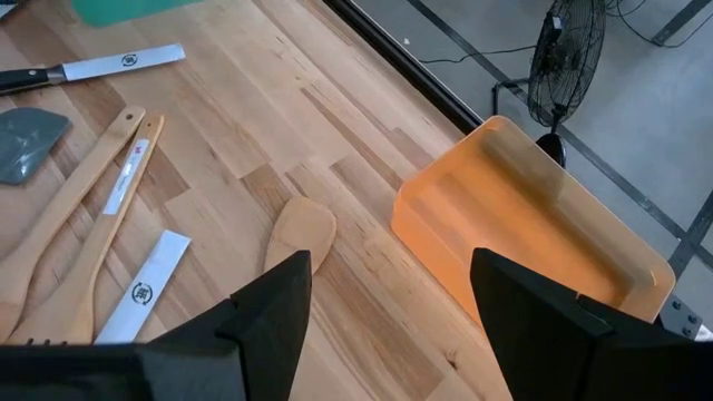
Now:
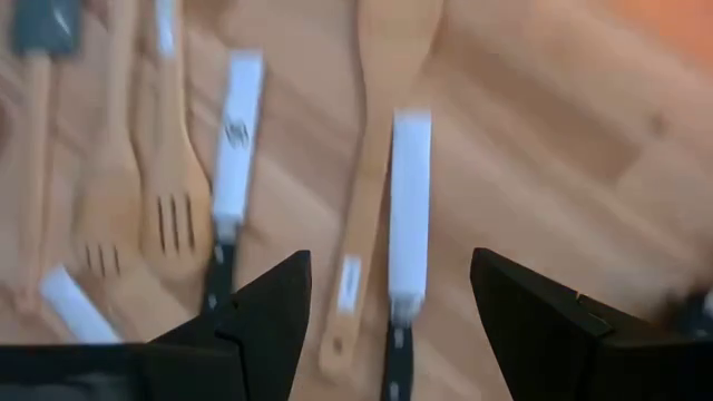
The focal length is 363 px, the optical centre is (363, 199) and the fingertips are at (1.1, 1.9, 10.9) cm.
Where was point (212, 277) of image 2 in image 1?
out of view
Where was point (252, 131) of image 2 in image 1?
[159, 292]
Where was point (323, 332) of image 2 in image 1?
out of view
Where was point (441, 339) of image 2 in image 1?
out of view
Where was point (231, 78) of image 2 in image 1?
[157, 247]
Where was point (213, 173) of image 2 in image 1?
[102, 322]
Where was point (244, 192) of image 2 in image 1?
[134, 336]
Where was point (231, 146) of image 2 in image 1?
[133, 301]
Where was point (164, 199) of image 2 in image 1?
[37, 340]
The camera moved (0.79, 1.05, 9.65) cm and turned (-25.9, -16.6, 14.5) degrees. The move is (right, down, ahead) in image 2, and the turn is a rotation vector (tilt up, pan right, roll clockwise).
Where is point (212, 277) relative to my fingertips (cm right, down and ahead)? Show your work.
Match in image 1: out of view, so can't triangulate
Depth ≈ 26.2 cm
Right of the camera = (x - centre x) × depth / focal length = (212 - 363) × 26.2 / 363 = -10.9 cm
Down from the camera = (y - centre y) × depth / focal length = (277 - 199) × 26.2 / 363 = 5.6 cm
From the fingertips = (right, down, depth) - fingertips = (-10.9, 5.6, 26.2) - (1.1, 1.9, 10.9) = (-12.0, 3.7, 15.3) cm
Between the fingers? no
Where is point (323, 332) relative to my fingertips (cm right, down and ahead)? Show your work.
Match in image 1: out of view, so can't triangulate
Depth ≈ 26.5 cm
Right of the camera = (x - centre x) × depth / focal length = (323 - 363) × 26.5 / 363 = -2.9 cm
Down from the camera = (y - centre y) × depth / focal length = (332 - 199) × 26.5 / 363 = 9.7 cm
From the fingertips = (right, down, depth) - fingertips = (-2.9, 9.7, 26.5) - (1.1, 1.9, 10.9) = (-4.0, 7.8, 15.6) cm
Between the fingers? no
